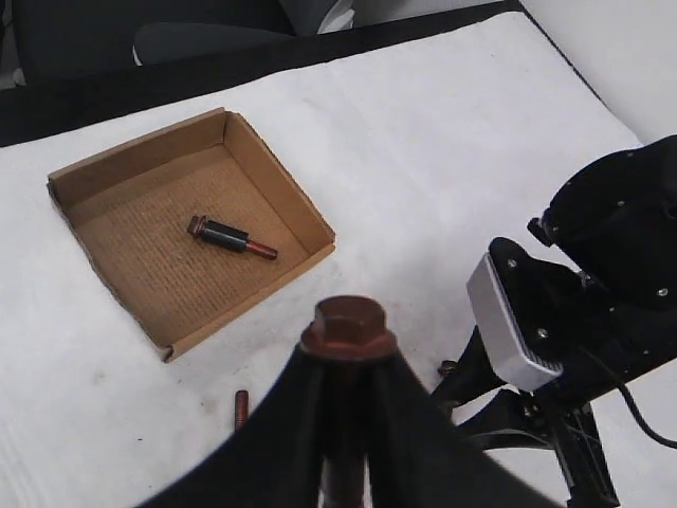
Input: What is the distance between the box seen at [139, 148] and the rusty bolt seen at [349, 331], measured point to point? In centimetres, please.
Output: 35.2 cm
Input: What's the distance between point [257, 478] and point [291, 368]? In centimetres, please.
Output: 3.4 cm
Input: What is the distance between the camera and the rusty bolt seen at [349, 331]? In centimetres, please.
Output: 10.1 cm
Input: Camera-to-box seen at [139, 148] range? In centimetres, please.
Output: 40.5 cm
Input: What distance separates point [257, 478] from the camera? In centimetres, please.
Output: 6.6 cm
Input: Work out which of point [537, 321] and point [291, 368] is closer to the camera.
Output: point [291, 368]
